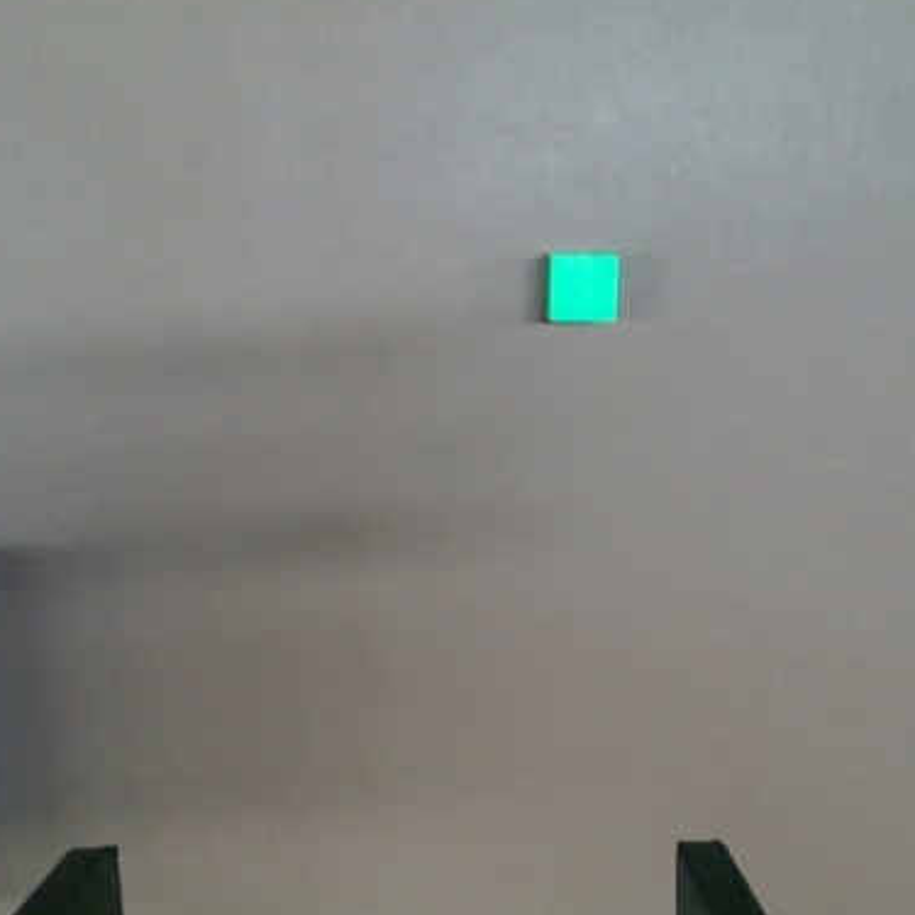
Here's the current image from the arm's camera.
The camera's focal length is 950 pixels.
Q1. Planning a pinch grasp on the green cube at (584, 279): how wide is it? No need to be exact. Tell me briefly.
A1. About 37 mm across.

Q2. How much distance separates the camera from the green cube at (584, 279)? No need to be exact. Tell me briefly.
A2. Maybe 502 mm.

